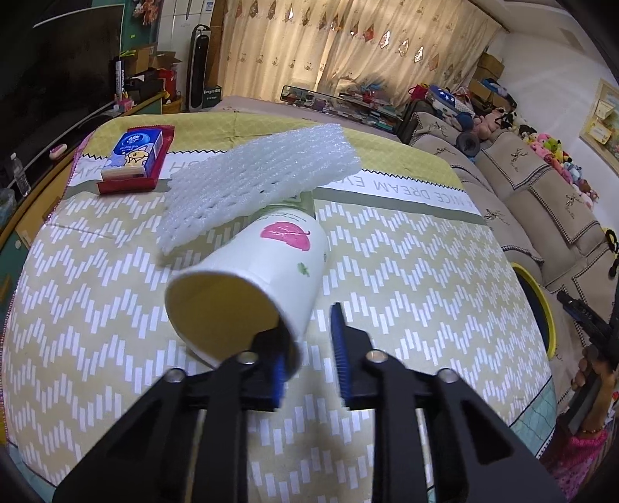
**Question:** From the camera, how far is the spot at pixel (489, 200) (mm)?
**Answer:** 1079 mm

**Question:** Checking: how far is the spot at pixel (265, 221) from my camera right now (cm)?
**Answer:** 11.5 cm

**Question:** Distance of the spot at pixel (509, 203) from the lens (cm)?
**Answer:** 127.0 cm

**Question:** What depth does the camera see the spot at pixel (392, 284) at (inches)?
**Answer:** 7.5 in

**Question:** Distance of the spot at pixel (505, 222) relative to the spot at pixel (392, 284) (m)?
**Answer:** 1.273 m

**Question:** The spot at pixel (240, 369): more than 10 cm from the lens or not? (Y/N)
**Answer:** N

